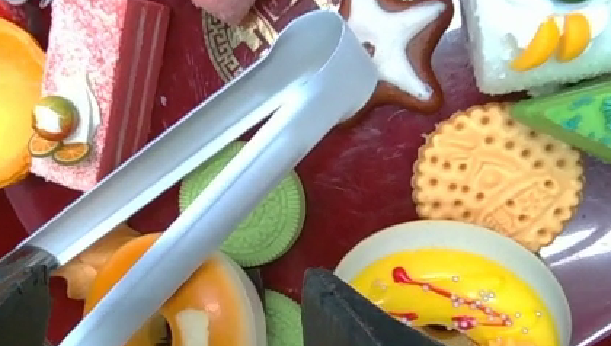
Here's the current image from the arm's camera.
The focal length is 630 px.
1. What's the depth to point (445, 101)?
Depth: 208 millimeters.
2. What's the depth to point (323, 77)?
Depth: 174 millimeters.
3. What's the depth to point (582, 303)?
Depth: 205 millimeters.
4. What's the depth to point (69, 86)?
Depth: 196 millimeters.
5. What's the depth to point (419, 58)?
Depth: 202 millimeters.
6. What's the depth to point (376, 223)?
Depth: 217 millimeters.
